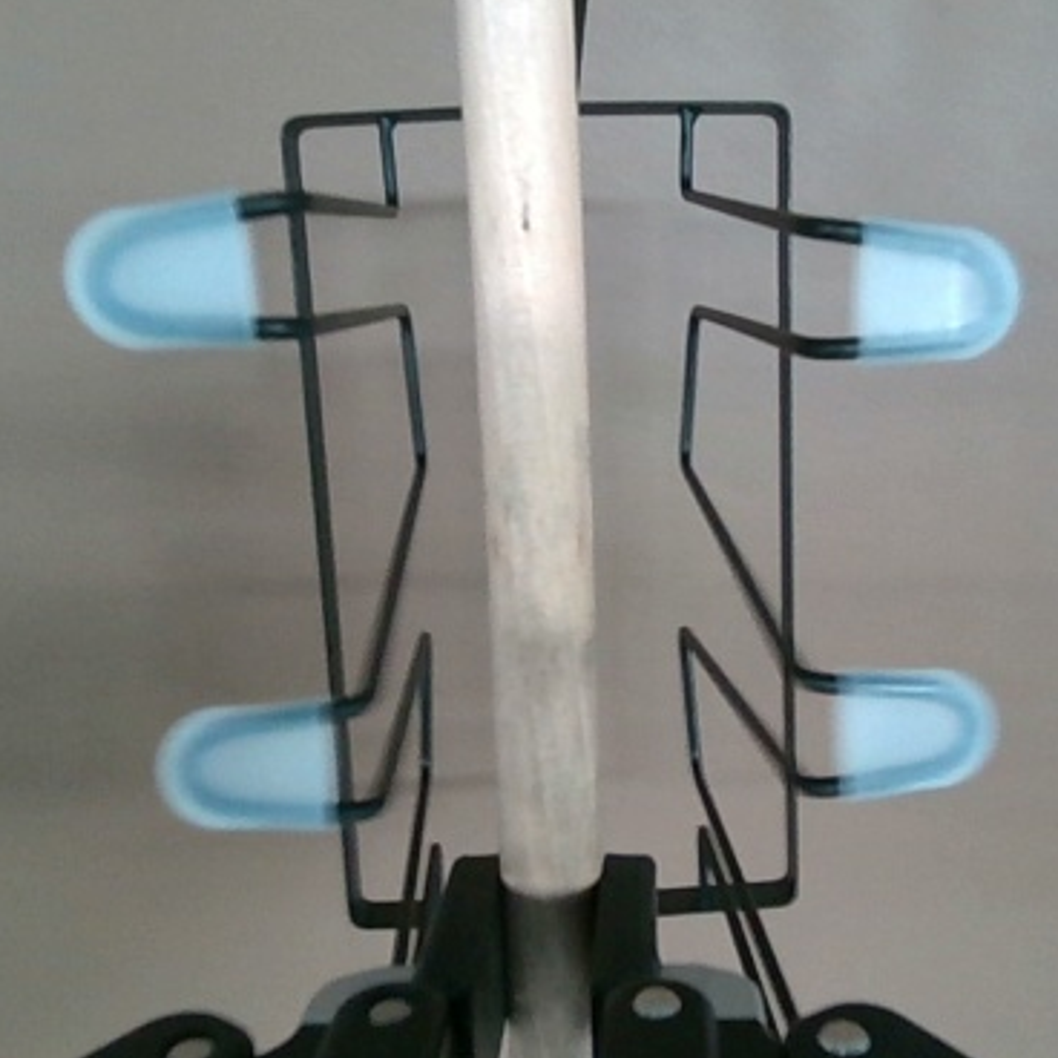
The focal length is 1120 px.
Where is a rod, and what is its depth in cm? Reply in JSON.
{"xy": [516, 27], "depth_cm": 12.6}
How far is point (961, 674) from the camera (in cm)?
51.2
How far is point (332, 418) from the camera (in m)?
0.45
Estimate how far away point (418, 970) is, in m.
0.13
